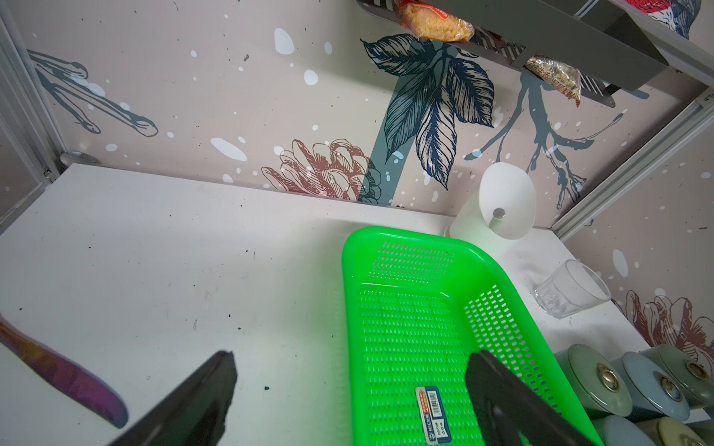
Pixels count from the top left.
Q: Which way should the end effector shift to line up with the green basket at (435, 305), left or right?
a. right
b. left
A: a. right
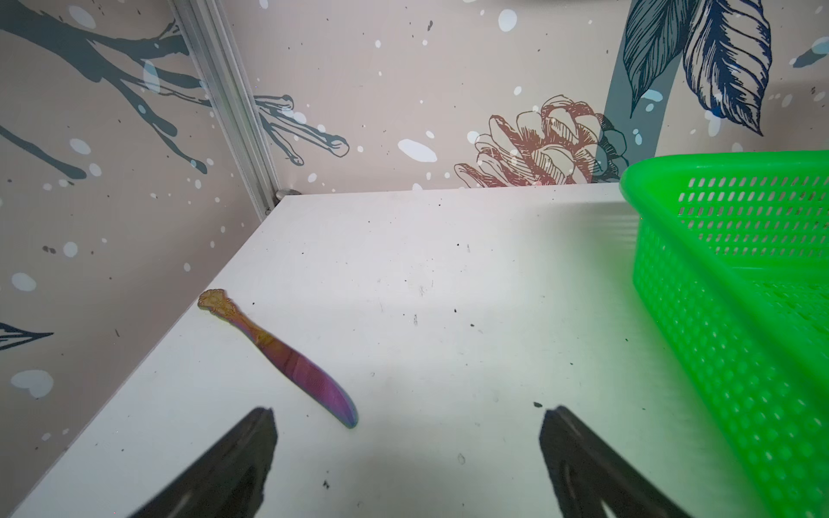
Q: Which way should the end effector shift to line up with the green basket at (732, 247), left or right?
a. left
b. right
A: b. right
